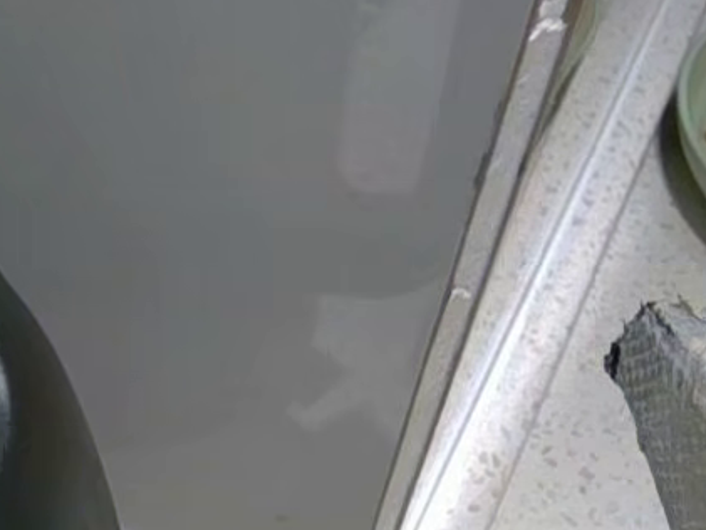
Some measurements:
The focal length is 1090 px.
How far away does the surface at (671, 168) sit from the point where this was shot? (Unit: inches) 17.3 inches
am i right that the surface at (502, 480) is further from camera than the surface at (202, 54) yes
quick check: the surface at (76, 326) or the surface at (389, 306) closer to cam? the surface at (389, 306)
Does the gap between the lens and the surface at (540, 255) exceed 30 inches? no
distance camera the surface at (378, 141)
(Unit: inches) 5.4 inches
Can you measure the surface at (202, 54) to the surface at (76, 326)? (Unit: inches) 2.4 inches
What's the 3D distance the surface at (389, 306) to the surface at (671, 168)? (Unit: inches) 12.1 inches
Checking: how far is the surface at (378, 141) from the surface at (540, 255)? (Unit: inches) 8.1 inches
